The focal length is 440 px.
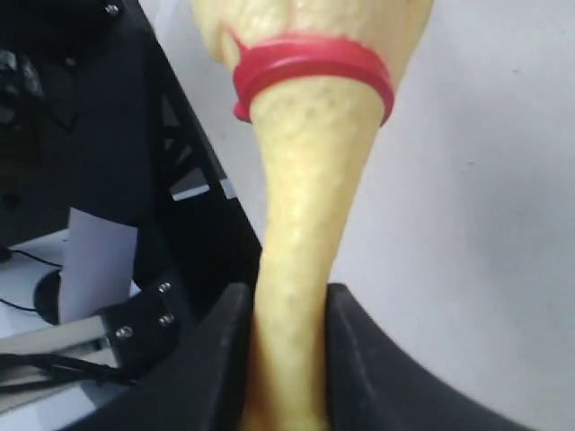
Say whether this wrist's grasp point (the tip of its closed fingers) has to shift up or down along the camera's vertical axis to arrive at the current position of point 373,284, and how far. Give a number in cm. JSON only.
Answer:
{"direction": "down", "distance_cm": 3.0}

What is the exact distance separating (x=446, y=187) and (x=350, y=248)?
7.8 centimetres

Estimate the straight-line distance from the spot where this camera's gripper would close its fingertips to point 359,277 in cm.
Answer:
20.5

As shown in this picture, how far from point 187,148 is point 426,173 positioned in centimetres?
20.8

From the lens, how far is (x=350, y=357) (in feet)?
0.270

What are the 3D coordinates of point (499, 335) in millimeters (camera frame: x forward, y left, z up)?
(273, -131, -85)

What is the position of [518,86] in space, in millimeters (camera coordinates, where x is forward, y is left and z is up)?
(274, -143, 67)

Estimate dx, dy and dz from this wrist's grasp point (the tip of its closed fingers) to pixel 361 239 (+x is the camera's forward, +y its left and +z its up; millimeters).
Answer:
(197, -55, 1)

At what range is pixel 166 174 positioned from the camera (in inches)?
15.66

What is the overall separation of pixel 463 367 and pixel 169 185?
27.1 centimetres

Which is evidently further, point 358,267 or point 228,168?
point 228,168

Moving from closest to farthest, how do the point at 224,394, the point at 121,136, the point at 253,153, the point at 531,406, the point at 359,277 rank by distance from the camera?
the point at 224,394 < the point at 531,406 < the point at 359,277 < the point at 253,153 < the point at 121,136

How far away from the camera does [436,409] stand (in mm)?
64

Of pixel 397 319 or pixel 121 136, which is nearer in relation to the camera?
pixel 397 319

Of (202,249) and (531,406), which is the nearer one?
(531,406)

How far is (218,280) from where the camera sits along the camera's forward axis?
0.370m

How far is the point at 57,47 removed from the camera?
1.443ft

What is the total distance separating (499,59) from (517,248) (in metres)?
0.118

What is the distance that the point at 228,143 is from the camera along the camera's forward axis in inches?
14.75

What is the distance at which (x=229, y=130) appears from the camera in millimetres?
374

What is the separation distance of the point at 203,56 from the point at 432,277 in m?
0.262

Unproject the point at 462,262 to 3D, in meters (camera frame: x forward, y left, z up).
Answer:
(0.285, -0.113, -0.042)

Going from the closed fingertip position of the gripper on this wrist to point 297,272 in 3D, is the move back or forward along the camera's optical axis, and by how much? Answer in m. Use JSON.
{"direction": "back", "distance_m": 0.032}

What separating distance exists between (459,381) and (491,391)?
0.74 inches

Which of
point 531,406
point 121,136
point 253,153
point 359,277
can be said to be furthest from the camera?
point 121,136

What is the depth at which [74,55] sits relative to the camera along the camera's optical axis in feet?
1.464

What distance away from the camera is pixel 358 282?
0.317 meters
